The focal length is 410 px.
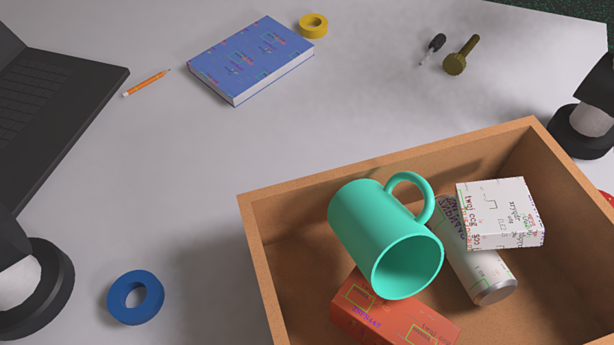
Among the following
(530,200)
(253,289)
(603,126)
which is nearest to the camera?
(530,200)

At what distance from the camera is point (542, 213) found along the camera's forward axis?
52.7 cm

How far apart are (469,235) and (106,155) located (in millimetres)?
532

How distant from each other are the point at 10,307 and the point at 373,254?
41.6cm

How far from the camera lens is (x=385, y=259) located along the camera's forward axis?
18.19 inches

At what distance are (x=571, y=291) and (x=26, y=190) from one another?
0.742m

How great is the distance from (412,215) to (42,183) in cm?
53.3

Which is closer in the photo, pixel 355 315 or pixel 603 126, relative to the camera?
pixel 355 315

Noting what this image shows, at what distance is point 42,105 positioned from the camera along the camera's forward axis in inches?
27.01

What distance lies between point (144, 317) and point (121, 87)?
423 millimetres

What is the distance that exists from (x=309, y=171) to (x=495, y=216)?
0.873 ft

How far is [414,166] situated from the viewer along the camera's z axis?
0.500 m

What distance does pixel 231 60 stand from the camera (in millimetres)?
729

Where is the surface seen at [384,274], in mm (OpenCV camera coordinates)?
(82, 109, 440)

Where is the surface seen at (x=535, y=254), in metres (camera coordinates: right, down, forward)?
(0.296, 0.106, 0.535)

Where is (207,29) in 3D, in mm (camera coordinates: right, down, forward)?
(-196, -283, 817)

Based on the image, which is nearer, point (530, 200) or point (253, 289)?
point (530, 200)

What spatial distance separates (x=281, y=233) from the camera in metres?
0.532

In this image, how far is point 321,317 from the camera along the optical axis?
0.492 metres

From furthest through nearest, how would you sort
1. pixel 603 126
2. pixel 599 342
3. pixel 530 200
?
1. pixel 603 126
2. pixel 530 200
3. pixel 599 342

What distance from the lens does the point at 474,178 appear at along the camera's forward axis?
580mm

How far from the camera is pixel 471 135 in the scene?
0.498m
